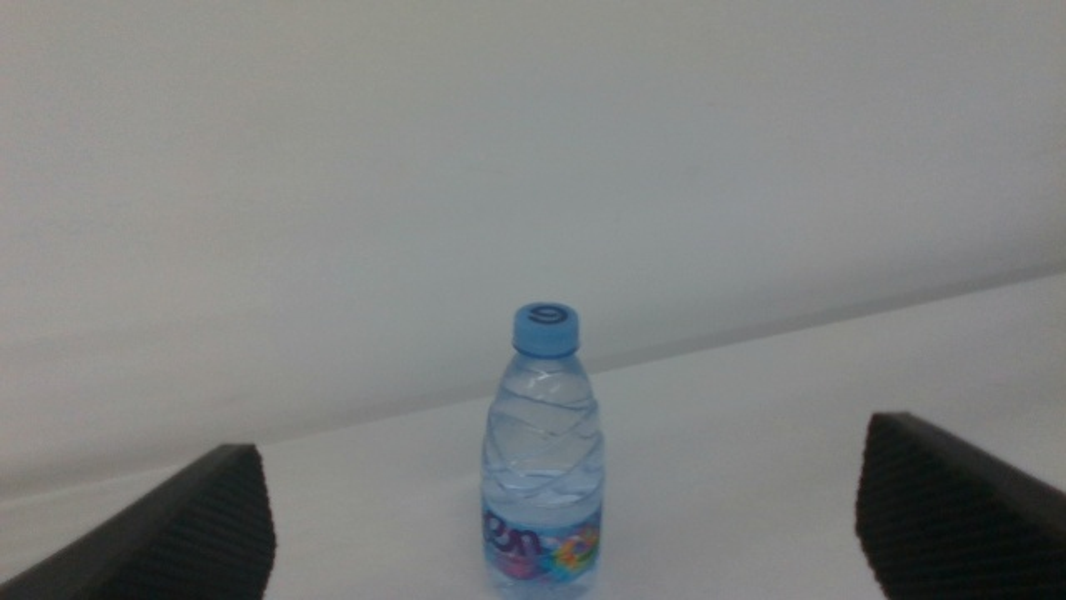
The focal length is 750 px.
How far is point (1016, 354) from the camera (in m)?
0.66
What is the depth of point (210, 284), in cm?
51.8
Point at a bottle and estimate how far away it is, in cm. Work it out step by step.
Location: (542, 449)
Edges: (483, 451), (603, 451)
Apparent span = 603 - 483 = 120 px
Physical span ≈ 6.1 cm
Distance = focal length · physical span / apparent span = 750 · 6.1 / 120 = 38.1 cm
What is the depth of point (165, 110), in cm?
46.1
